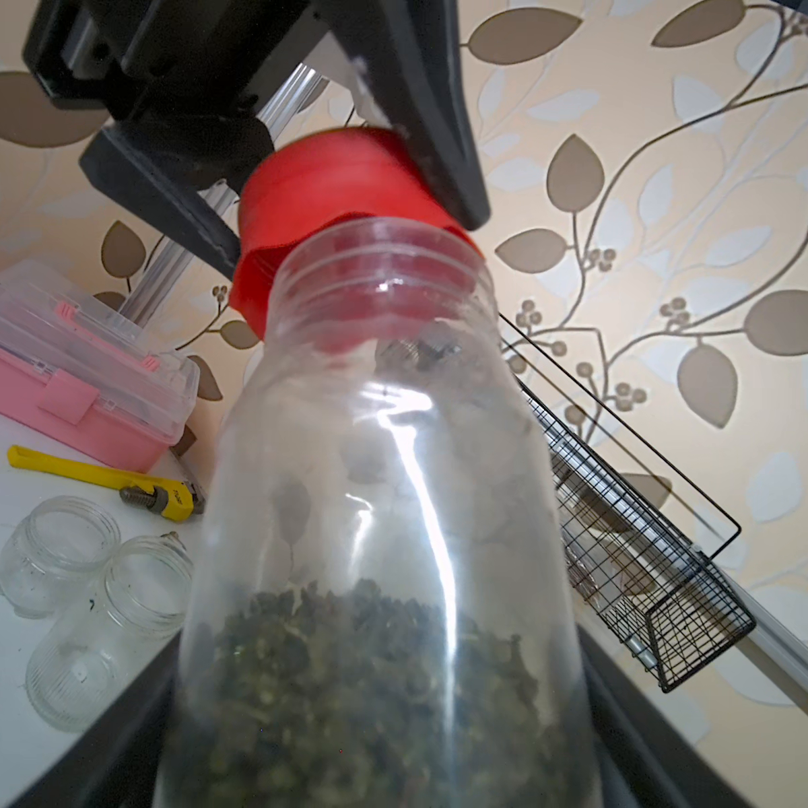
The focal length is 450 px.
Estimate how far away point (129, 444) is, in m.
0.606
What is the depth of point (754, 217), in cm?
53.0
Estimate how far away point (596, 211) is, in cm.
59.3
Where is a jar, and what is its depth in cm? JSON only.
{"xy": [66, 536], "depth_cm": 41.3}
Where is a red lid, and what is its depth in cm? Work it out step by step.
Location: (340, 175)
Edge pixels: (240, 256), (420, 176)
Span in the image = √((420 - 240)² + (256 - 176)²) = 197 px
Real span ≈ 5.5 cm
Distance from the camera = focal length · real span / span in the image = 450 · 5.5 / 197 = 12.6 cm
